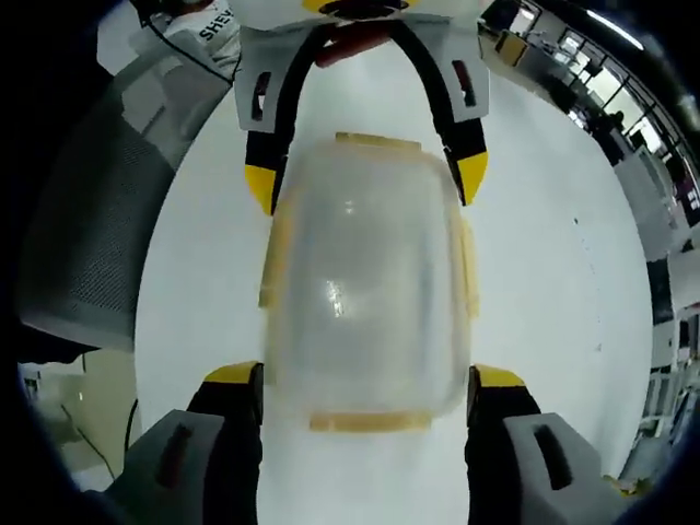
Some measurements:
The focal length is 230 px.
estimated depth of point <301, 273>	19.0 cm.
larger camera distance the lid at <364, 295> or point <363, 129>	Point <363, 129>.
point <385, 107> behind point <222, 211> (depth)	6.1 cm.
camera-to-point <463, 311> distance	18.9 cm.
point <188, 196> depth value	19.9 cm.
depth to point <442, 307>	18.8 cm.
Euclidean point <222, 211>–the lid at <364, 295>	16.0 cm.
